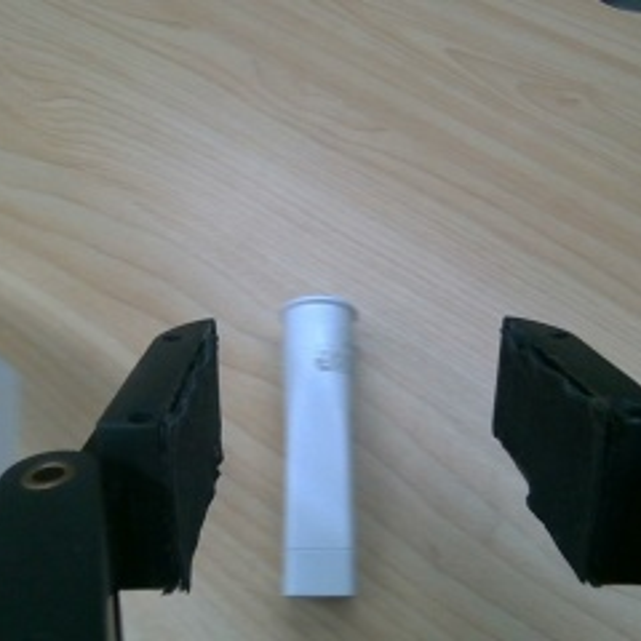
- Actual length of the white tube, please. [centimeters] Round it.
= 9
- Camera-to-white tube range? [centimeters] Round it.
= 17
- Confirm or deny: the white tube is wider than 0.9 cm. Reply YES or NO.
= YES
